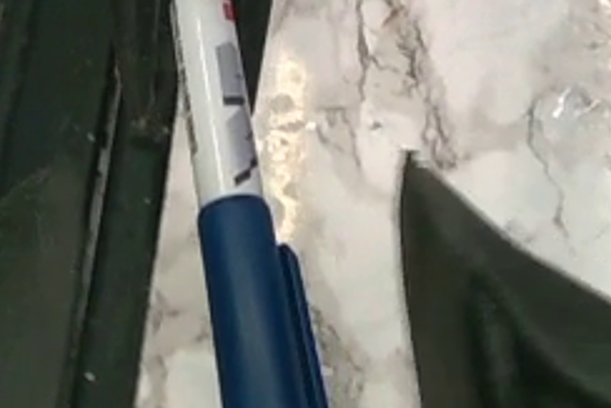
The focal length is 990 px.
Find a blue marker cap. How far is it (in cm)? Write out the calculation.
Pixel: (266, 361)
Edge pixels: (217, 356), (314, 344)
Size in pixels = √((314 - 217)² + (356 - 344)²) = 98 px
Physical size ≈ 1.3 cm
Distance = focal length · physical size / size in pixels = 990 · 1.3 / 98 = 13.1 cm
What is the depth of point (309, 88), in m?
0.41
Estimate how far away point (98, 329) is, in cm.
39.3
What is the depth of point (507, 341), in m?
0.08
